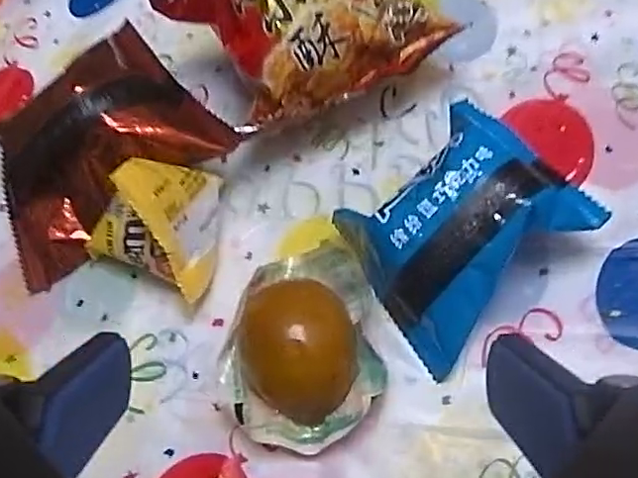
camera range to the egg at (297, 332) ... 8.8 inches
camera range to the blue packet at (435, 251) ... 8.9 inches
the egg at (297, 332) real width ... 1.5 inches
